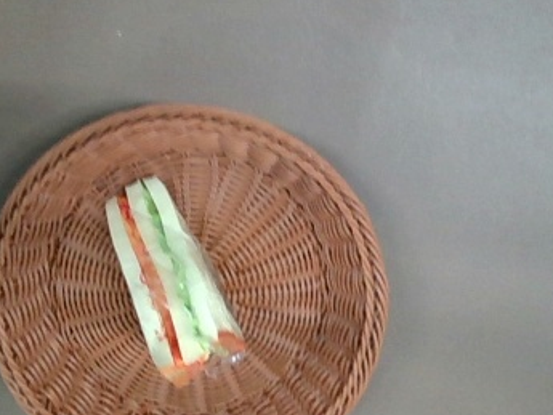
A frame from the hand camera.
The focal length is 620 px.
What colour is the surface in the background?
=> The surface is grey.
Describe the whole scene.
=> A round brown woven basket sits on a plain grey surface, partly cut off by the edges of the photo. Inside it is a sandwich with pale bread and layers of orange-red and green filling, which seems to be in a clear wrapper. The rest of the surface is mostly bare.
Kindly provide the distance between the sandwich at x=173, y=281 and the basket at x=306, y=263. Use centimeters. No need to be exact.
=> 12 cm
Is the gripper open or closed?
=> No gripper is visible in the photo, so I can't tell.
